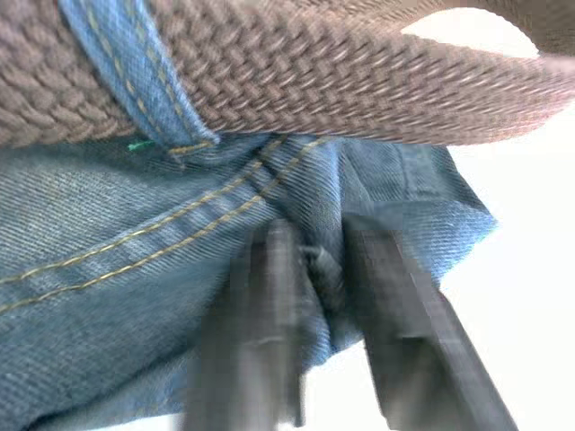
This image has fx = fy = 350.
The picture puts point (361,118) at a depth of 0.086 metres.
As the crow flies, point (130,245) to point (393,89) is 0.070 metres.
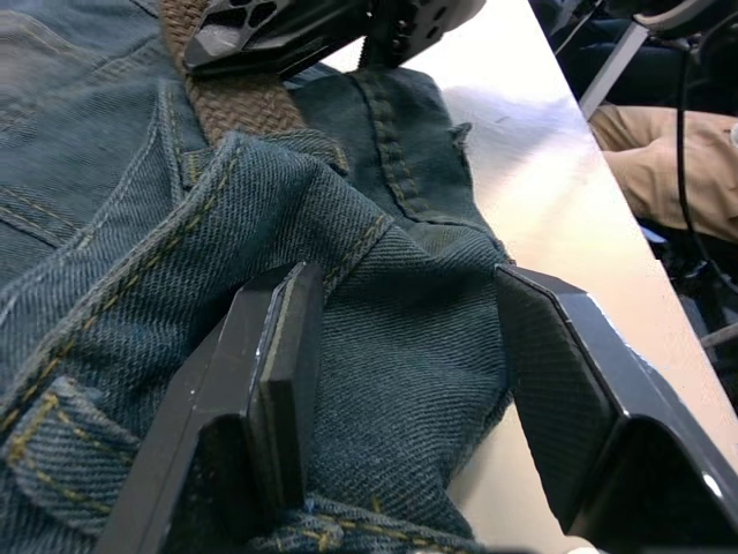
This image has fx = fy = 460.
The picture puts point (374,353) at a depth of 0.101 metres.
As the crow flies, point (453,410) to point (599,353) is 0.036 metres.
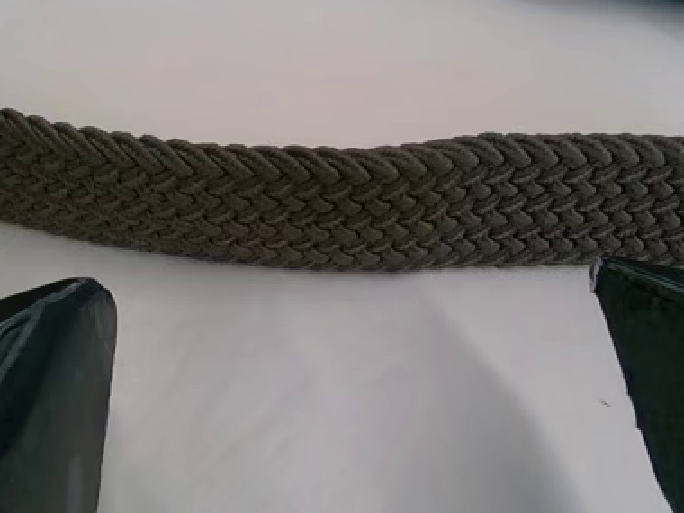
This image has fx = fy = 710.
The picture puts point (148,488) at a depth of 0.111 metres.
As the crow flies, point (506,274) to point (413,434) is 0.046 metres.
